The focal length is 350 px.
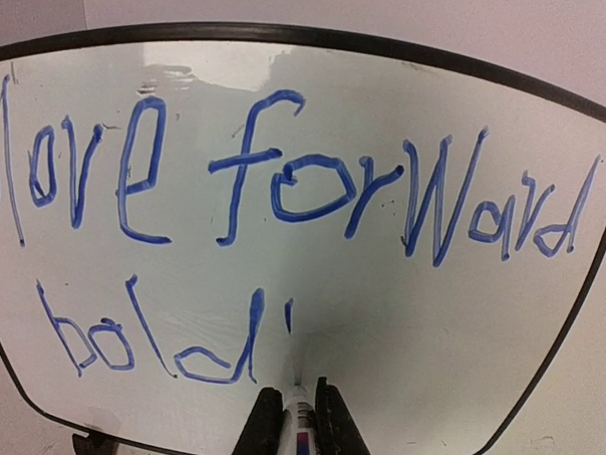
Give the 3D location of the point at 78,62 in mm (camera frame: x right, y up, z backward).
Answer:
(-74, 55, -89)

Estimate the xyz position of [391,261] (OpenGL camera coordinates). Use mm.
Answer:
(31, -12, -117)

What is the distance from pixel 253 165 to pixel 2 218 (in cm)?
11.5

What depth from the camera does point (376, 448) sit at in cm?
15.9

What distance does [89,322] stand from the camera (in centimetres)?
12.8

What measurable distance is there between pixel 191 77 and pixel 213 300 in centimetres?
7.7

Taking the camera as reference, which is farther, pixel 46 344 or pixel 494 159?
pixel 46 344

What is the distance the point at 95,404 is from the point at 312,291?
14.1 cm

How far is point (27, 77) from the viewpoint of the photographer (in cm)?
8.9

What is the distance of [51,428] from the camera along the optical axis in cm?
17.0

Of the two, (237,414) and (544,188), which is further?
(237,414)

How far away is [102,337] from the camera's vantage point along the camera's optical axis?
131mm

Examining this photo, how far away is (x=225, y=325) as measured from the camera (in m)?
0.126

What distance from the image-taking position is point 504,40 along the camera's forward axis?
0.088 metres

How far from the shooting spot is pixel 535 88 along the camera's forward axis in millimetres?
94

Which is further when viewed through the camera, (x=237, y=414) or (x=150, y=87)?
(x=237, y=414)

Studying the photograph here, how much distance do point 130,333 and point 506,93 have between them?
0.169 meters

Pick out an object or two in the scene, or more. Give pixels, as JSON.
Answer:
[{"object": "marker", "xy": [297, 403]}]
